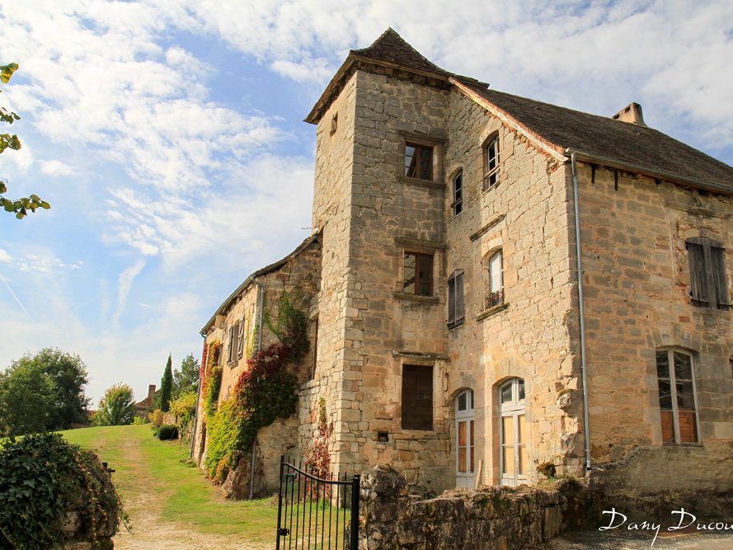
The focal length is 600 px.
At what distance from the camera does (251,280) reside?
17072 mm

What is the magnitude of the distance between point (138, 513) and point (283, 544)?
16.8 ft

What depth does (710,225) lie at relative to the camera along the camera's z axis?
1200cm

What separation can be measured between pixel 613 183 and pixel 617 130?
5.27m

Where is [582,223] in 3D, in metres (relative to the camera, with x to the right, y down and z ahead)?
(3.89, -0.93, 10.78)

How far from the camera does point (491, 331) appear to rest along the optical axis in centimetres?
1268

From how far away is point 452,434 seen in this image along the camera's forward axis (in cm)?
1386

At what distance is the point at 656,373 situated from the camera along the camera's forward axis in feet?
34.9

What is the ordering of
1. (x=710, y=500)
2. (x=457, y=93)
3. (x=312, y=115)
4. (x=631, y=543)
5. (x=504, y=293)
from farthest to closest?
(x=312, y=115) → (x=457, y=93) → (x=504, y=293) → (x=710, y=500) → (x=631, y=543)

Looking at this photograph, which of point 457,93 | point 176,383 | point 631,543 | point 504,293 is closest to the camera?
point 631,543

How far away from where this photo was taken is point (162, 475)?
63.4 ft

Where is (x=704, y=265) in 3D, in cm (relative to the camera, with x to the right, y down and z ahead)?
(658, -18, 1165)

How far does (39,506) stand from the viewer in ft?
18.4

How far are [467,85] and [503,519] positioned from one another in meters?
12.0

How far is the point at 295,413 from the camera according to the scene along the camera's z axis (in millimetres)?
15866

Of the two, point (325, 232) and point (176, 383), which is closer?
point (325, 232)

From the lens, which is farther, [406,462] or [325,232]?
[325,232]

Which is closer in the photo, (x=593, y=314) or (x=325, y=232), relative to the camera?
(x=593, y=314)

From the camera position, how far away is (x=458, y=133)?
15.5 m

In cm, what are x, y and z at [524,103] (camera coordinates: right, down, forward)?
(437, -474, 1658)

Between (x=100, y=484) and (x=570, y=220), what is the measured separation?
8.43 m

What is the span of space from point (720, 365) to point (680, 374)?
0.89 meters

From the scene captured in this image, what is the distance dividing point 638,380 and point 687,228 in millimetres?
3391
